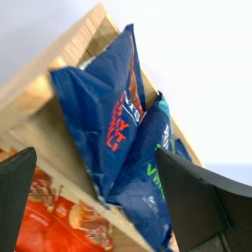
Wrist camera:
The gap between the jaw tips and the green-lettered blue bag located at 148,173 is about 10.3 cm.
